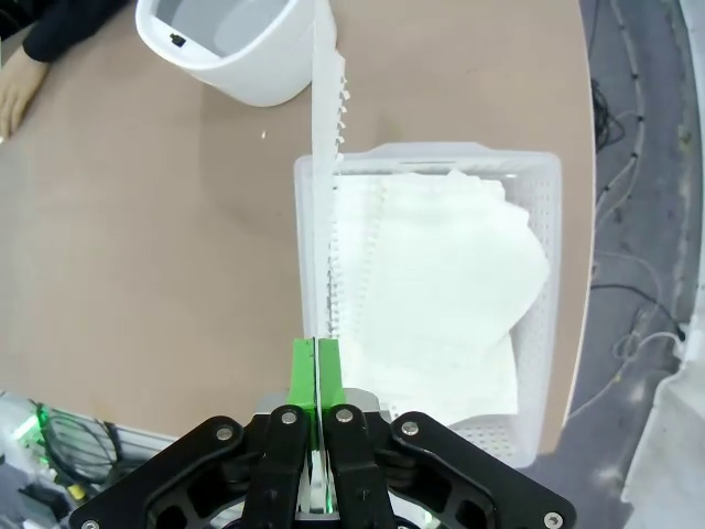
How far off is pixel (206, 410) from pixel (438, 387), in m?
approx. 0.271 metres

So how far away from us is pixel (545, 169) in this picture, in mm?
approx. 300 millimetres

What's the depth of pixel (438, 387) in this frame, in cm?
approx. 39.2 centimetres

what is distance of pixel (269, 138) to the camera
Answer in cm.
approx. 37.9 centimetres

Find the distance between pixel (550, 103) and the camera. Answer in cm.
approx. 33.7 centimetres

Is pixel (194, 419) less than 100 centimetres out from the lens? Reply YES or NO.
YES

